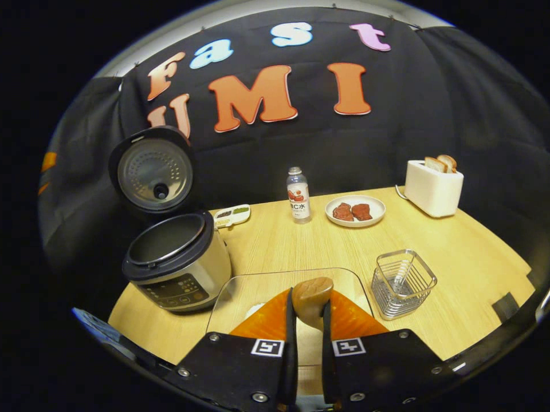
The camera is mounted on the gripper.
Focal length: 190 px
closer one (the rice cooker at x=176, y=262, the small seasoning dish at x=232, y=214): rice cooker
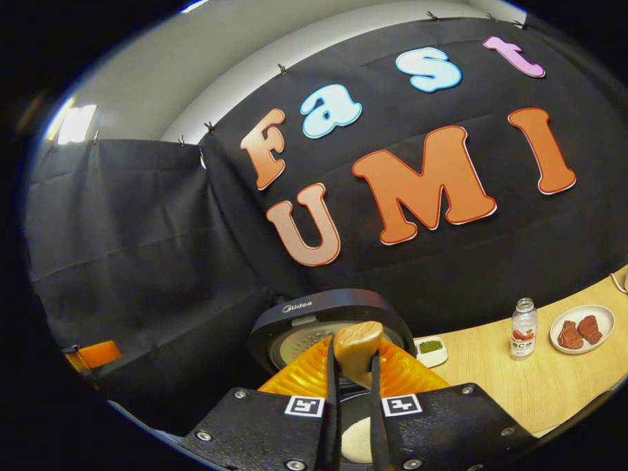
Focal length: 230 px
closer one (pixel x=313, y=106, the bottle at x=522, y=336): bottle at x=522, y=336
